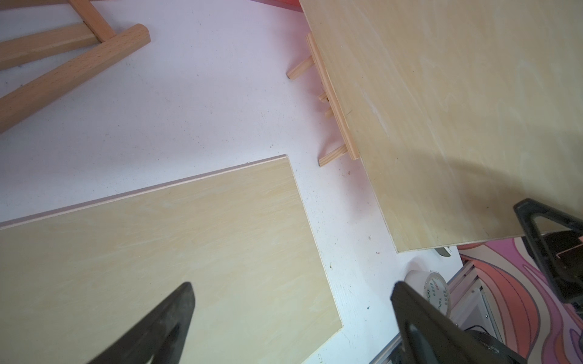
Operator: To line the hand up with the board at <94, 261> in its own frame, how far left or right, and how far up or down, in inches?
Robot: Move the gripper 8.8 in left and 3.7 in down.
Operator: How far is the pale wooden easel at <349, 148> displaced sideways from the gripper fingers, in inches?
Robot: Roughly 3.9 in right.
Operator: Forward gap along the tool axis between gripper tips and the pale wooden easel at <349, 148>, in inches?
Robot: About 10.9 in.
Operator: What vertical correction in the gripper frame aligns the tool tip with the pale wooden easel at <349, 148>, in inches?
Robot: The gripper should go 1.1 in down.
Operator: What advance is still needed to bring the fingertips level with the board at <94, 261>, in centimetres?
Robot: Close to 10.4 cm.
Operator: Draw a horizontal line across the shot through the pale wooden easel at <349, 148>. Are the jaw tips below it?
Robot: Yes.
